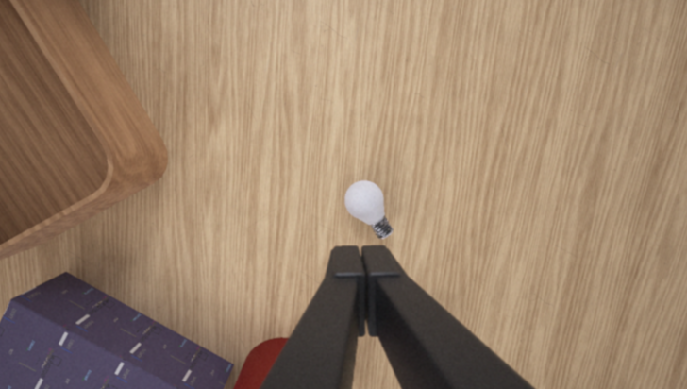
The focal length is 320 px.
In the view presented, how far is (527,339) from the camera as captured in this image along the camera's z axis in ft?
1.092

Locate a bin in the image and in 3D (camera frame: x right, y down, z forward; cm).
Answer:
(25, 117), at (-28.5, -6.9, 27.9)

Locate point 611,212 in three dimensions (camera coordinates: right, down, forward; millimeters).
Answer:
(252, 17, 311)

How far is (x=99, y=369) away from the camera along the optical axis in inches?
10.50

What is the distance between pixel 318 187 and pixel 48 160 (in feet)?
0.815

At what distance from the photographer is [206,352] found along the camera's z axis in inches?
12.68

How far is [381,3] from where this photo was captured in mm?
272

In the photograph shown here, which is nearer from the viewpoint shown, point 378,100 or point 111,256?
point 378,100

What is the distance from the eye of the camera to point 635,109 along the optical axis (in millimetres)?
294

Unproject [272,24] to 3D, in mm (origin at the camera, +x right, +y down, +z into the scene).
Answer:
(-61, -146, 273)

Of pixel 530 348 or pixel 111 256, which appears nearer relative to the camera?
pixel 111 256

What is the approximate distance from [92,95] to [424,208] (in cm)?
28.1

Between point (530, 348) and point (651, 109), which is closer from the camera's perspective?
point (651, 109)

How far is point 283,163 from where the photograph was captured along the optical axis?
0.295 meters

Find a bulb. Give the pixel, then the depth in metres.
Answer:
[368, 207], 0.269 metres

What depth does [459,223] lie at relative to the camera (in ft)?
1.014

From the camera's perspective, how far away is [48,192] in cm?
29.1

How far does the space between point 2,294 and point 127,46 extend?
0.912 ft

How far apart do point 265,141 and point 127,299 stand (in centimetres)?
21.3
